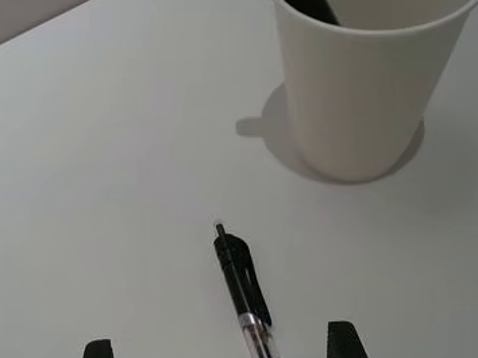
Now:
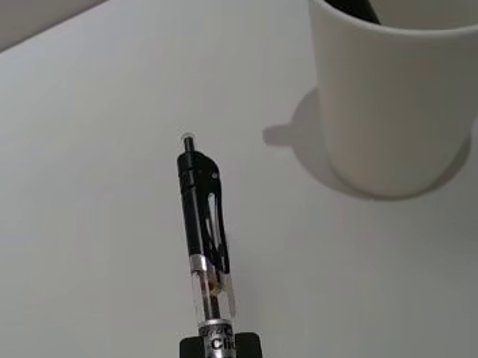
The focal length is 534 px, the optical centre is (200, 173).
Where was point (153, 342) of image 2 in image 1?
[140, 318]
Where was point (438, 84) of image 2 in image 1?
[389, 77]
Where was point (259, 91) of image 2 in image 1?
[233, 87]
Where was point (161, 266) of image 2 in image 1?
[145, 250]
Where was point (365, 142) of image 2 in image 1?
[329, 131]
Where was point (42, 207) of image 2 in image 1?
[31, 199]
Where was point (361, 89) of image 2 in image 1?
[323, 83]
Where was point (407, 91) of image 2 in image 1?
[363, 84]
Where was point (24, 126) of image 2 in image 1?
[11, 123]
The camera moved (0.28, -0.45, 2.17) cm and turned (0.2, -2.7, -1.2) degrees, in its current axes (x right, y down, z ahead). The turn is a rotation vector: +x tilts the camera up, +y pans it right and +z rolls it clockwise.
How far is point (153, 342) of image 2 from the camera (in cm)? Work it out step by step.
In image 1: (140, 318)
Lens distortion: small
With the camera's turn undone = (140, 318) rotated by (-0.2, 2.7, 1.2) degrees = (162, 318)
Parallax in y = 318 - 342 = -24 px
Pixels from centre = 318 - 173 = 145 px
Depth = (focal length × move down - pixels from centre × move ahead) / parallax = (534 × (-0.45) - 145 × 2.17) / (-24) = (-240.3 - 314.65) / (-24) = -554.95 / (-24) = 23.1 cm
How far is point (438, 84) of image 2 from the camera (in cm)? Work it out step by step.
In image 1: (389, 77)
Lens distortion: small
With the camera's turn undone = (389, 77) rotated by (-0.2, 2.7, 1.2) degrees = (420, 82)
Parallax in x = 420 - 438 = -18 px
Pixels from centre = 420 - 200 = 220 px
Depth = (focal length × move right - pixels from centre × move ahead) / parallax = (534 × 0.28 - 220 × 2.17) / (-18) = (149.52 - 477.4) / (-18) = -327.88 / (-18) = 18.2 cm
